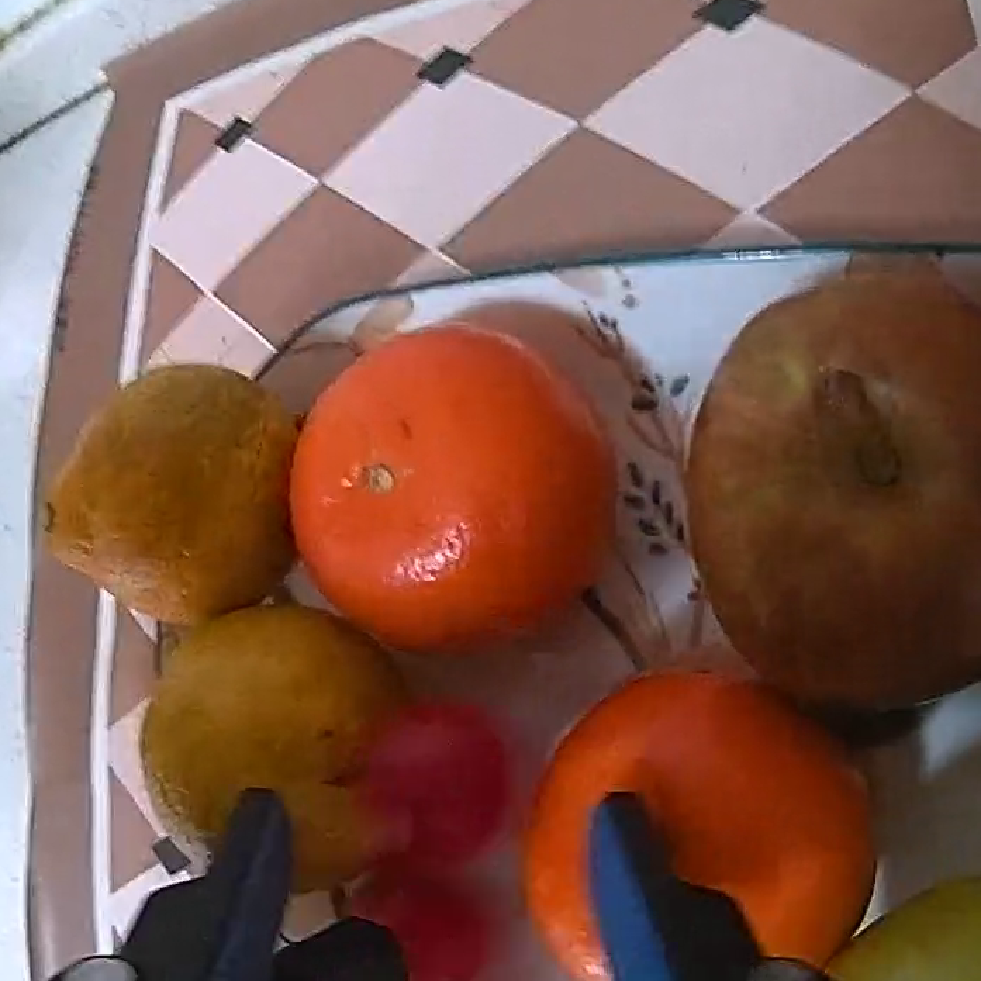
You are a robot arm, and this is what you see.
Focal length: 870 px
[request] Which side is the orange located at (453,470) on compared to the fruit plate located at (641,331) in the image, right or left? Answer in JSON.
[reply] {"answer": "left"}
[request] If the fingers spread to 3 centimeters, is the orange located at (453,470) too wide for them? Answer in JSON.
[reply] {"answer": true}
